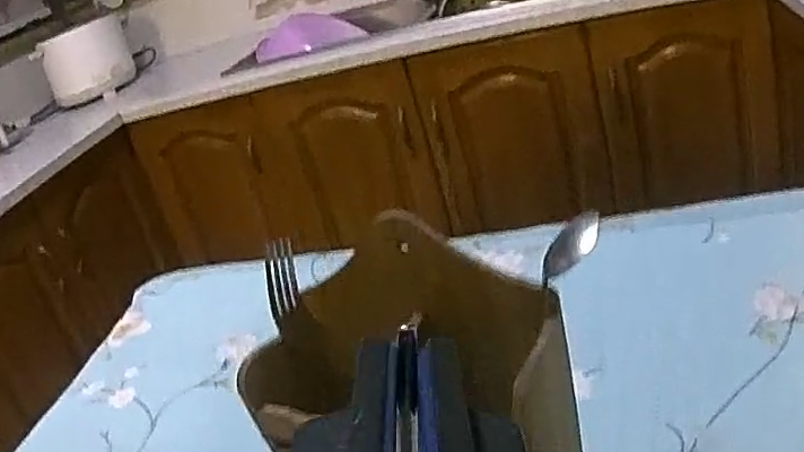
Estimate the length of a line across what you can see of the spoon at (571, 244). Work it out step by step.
Real size ≈ 3.7 cm
Endpoints: (541, 275), (599, 217)
Size in pixels = √((599 − 541)² + (275 − 217)²) = 82 px
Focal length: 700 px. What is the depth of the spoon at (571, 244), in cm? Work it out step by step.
Distance = focal length × real size ÷ size in pixels = 700 × 3.7 ÷ 82 = 31.6 cm
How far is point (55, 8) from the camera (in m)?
2.215
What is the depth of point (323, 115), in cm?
142.3
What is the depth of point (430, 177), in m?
1.429
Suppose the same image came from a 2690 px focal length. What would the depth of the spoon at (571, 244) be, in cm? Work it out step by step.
Distance = focal length × real size ÷ size in pixels = 2690 × 3.7 ÷ 82 = 121.4 cm
